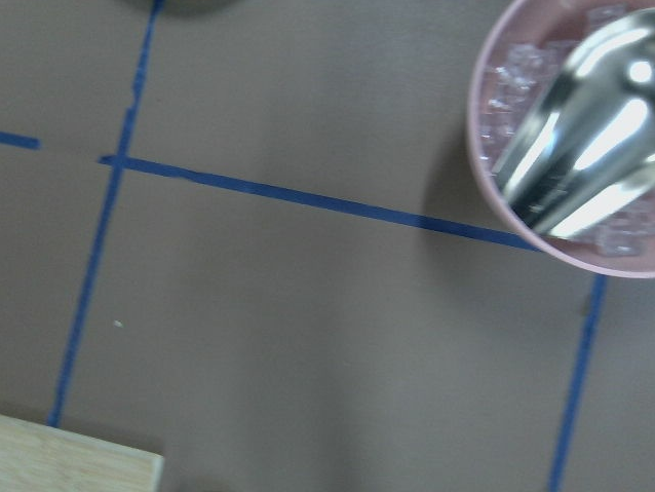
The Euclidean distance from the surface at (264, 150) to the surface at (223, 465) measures 0.26 meters.
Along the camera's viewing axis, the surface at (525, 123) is 0.32 meters out.
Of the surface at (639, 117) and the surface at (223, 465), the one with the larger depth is the surface at (223, 465).
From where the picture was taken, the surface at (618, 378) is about 0.37 meters away.
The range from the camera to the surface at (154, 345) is 0.39 meters.
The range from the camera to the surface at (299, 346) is 0.39 meters.
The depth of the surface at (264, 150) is 0.39 meters.
